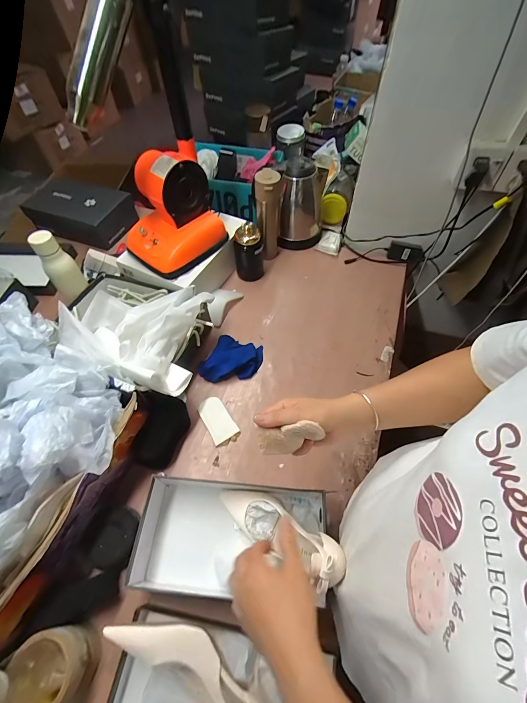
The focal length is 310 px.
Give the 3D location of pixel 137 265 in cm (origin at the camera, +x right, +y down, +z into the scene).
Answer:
(-31.4, -21.3, 75.9)

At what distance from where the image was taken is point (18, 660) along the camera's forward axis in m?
0.384

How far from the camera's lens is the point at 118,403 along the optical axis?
21.60 inches

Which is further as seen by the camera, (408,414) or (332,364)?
(332,364)

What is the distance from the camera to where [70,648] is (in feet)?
1.389

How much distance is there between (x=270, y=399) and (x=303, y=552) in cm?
30.7

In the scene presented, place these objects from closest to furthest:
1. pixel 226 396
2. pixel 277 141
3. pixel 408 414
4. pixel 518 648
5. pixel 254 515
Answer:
pixel 518 648 → pixel 408 414 → pixel 254 515 → pixel 226 396 → pixel 277 141

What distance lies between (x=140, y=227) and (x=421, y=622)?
2.611 ft

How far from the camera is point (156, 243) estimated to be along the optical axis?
0.704 meters

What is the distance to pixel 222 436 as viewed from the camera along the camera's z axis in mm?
634

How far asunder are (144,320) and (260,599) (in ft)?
1.557

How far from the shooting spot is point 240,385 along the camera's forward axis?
704 millimetres

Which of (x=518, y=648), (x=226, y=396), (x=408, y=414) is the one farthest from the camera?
(x=226, y=396)

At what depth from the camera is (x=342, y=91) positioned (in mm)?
1195

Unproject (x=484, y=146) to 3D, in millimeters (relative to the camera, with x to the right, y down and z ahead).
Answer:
(465, -431, 643)

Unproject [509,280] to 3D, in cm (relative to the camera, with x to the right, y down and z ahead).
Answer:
(64.4, -18.6, 80.2)

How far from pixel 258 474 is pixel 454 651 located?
43.8cm

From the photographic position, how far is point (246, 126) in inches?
38.23

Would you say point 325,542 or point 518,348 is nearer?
point 518,348

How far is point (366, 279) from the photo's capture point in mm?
863

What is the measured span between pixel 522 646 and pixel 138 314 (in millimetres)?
616

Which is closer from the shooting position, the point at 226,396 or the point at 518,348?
the point at 518,348

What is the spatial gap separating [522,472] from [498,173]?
0.754 m
